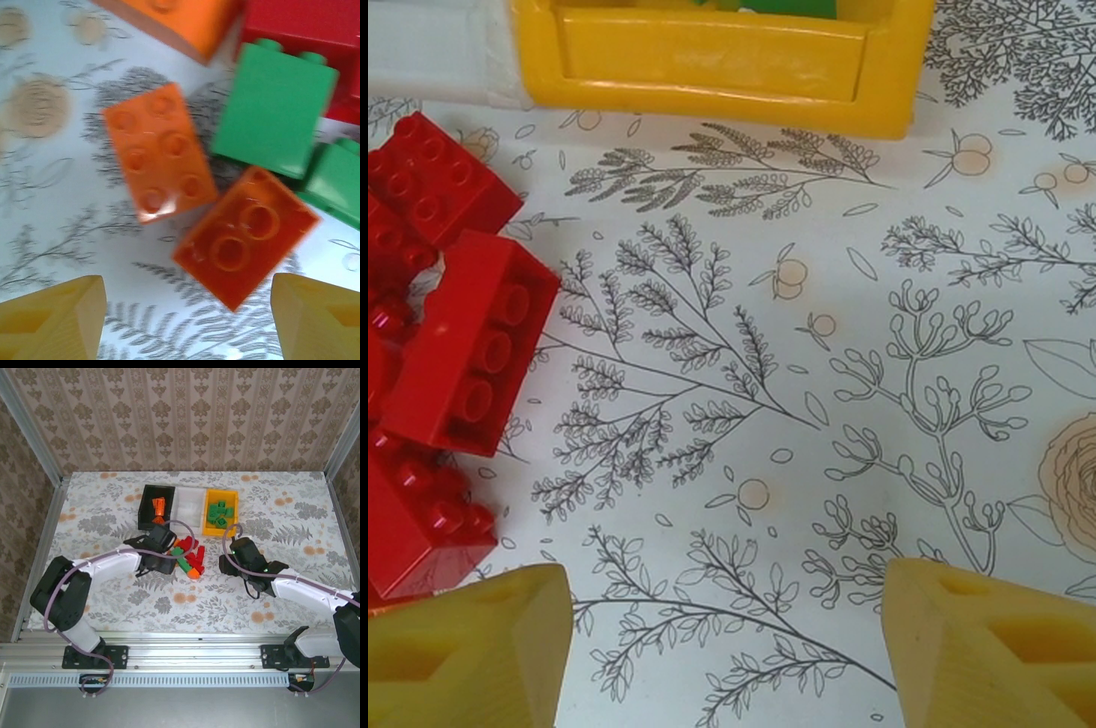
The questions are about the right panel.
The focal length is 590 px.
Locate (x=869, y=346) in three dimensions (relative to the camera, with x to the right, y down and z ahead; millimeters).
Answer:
(41, -5, 178)

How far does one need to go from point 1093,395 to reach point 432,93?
228 mm

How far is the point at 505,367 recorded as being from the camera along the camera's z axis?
0.187 metres

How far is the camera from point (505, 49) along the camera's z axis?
0.587 ft

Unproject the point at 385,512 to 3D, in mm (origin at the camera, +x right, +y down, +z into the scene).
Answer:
(-94, 40, 157)

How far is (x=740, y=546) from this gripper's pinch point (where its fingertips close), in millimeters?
78

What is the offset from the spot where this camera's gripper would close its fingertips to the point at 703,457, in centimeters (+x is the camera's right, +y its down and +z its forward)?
(-0.8, -0.8, 8.5)

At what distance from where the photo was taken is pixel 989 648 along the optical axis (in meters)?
0.065

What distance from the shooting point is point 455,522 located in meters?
0.161

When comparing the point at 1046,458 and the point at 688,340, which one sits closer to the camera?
the point at 1046,458

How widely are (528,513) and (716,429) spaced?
0.065 metres

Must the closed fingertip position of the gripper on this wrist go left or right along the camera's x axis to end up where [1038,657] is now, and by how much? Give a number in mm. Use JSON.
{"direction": "right", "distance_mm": 39}

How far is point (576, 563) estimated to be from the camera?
0.579 ft

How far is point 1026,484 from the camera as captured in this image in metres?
0.161

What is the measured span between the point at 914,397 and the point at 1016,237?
0.058 metres

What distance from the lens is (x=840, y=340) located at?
0.180 metres

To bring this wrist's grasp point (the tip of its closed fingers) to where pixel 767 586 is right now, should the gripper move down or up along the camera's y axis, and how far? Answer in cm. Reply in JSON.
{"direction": "down", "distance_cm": 2.7}

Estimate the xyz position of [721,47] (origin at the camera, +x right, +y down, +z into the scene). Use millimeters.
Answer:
(-3, -89, 166)

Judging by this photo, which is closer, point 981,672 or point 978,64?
point 981,672

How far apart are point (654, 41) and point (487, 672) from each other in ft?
0.542

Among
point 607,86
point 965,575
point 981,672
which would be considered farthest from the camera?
point 607,86

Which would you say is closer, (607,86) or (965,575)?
(965,575)

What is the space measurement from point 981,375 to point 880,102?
8.1 cm

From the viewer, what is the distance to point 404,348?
0.172 m

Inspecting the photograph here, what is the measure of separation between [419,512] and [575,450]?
0.047 metres

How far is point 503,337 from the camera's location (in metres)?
0.180

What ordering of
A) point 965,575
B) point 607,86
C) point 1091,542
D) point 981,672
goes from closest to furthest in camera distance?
point 981,672, point 965,575, point 1091,542, point 607,86
